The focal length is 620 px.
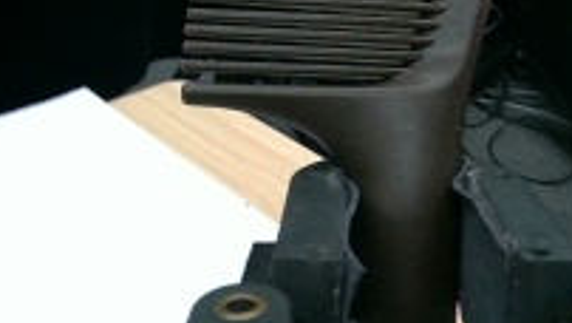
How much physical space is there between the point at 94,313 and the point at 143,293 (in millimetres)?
26

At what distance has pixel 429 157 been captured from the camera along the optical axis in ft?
0.31

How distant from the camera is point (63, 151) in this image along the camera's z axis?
449 mm

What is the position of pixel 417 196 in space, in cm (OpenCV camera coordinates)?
(2.1, 0.6, 9.4)

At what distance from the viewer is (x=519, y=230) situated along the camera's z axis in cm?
7.7

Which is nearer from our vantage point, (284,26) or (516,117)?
(284,26)

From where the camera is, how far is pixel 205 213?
1.308ft

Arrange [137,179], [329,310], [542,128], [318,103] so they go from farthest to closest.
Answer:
1. [542,128]
2. [137,179]
3. [318,103]
4. [329,310]

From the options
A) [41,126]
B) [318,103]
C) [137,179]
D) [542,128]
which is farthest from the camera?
[542,128]

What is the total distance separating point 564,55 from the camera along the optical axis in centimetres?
163.4

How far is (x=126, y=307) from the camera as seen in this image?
336mm

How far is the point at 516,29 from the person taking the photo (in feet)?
6.23

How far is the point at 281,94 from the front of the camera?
0.10m

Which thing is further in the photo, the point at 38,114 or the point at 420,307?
the point at 38,114

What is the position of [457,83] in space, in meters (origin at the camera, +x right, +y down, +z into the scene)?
(0.027, -0.012, 0.094)

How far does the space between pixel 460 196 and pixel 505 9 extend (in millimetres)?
2018

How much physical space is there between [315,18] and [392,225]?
34 millimetres

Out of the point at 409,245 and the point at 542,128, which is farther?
the point at 542,128

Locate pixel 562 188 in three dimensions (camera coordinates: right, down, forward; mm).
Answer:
(721, 70, 1540)

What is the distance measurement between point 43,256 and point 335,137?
311mm

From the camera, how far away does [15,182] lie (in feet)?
1.38
